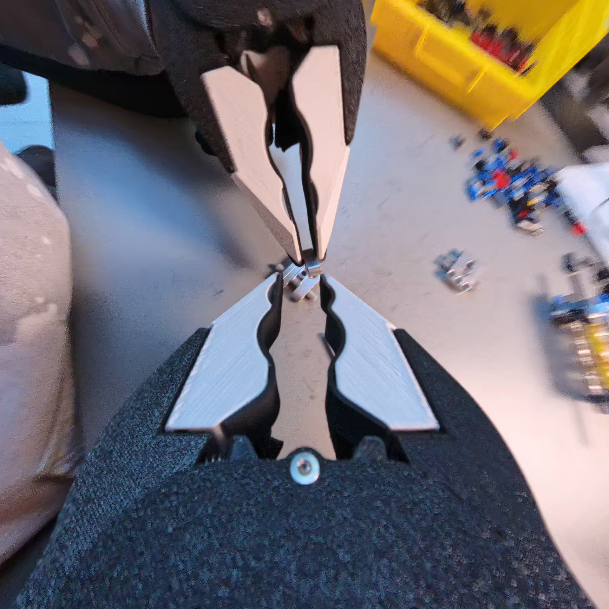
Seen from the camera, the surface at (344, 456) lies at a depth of 6.6 in.
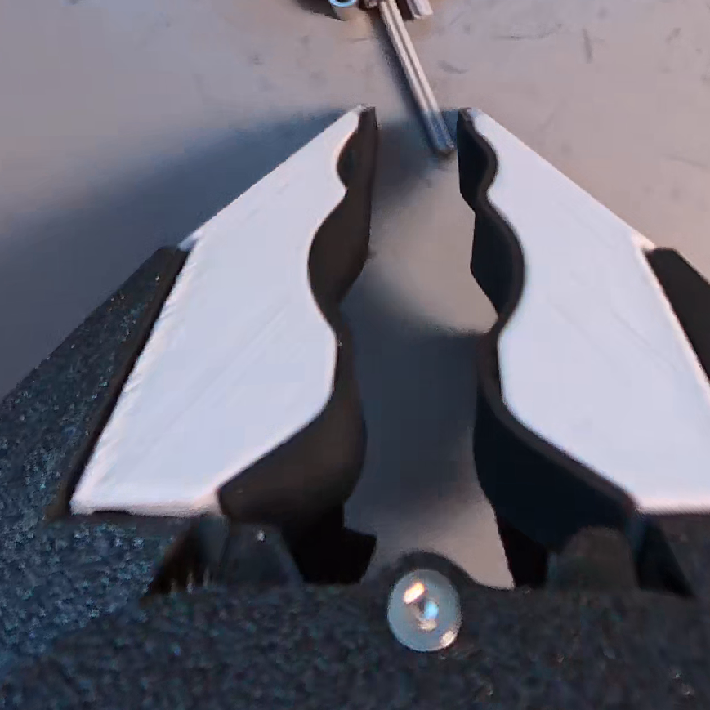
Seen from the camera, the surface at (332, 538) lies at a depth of 6.4 in.
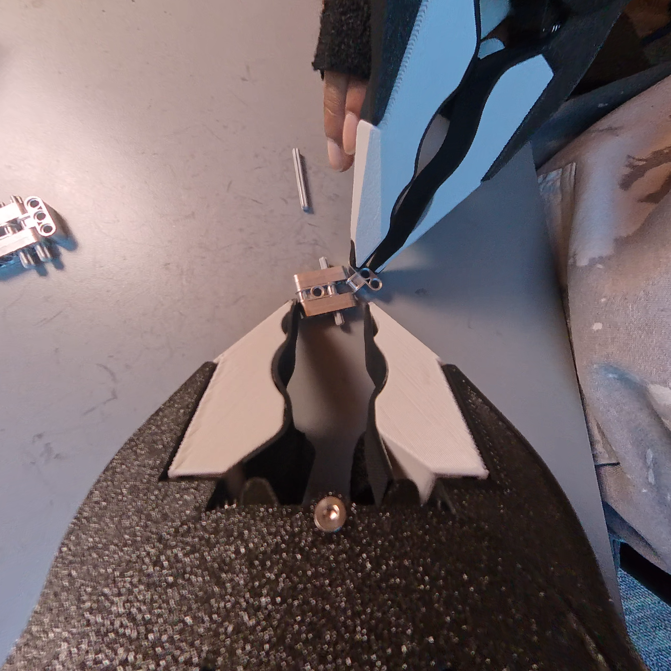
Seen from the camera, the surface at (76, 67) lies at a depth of 6.6 in.
